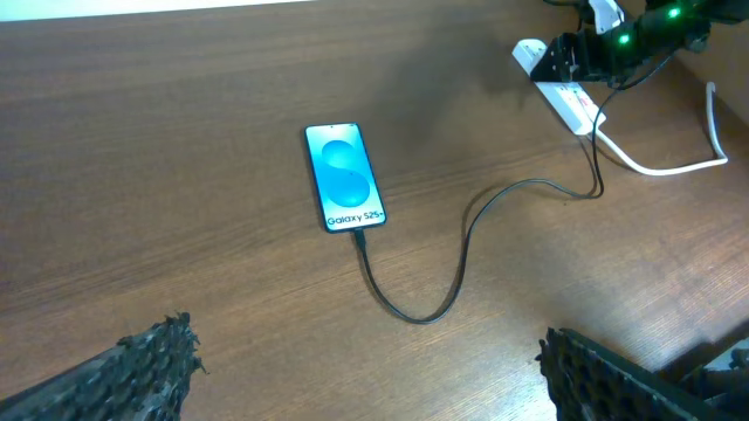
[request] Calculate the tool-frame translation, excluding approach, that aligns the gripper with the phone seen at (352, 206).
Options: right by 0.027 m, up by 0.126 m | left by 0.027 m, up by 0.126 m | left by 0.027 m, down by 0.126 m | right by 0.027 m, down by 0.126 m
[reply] left by 0.027 m, down by 0.126 m
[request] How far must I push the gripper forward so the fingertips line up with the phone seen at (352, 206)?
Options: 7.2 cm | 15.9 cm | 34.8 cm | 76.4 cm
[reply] 34.8 cm
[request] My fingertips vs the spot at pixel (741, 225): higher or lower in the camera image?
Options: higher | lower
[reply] lower
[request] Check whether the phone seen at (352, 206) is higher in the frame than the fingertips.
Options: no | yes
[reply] yes
